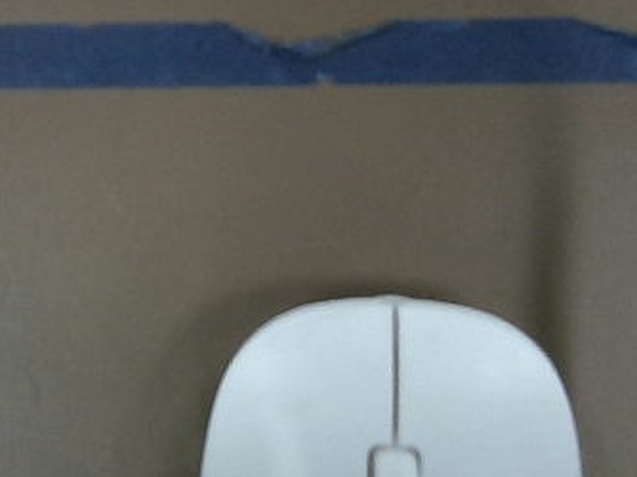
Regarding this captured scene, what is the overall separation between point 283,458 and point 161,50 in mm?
65

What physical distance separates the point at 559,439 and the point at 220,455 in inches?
1.95

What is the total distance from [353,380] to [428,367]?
0.011m

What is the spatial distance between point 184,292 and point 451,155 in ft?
0.158

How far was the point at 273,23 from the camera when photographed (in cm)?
13.9

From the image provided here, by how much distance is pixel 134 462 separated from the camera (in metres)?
0.148

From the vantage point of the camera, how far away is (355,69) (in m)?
0.139

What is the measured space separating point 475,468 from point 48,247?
2.96 inches

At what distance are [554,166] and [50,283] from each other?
83 millimetres

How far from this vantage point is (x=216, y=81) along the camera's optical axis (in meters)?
0.140

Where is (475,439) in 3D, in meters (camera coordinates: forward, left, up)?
(0.128, -0.023, -0.029)

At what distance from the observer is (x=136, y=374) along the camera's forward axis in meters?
0.146

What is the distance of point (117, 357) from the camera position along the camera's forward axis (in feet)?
0.478

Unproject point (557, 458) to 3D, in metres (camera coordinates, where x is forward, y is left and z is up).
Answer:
(0.129, -0.035, -0.032)

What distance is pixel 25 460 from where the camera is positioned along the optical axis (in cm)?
14.8

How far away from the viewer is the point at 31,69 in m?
0.140

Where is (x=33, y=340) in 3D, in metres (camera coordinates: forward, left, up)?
(0.145, 0.047, -0.017)

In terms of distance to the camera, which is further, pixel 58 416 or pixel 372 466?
pixel 58 416

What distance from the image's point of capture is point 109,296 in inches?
5.68
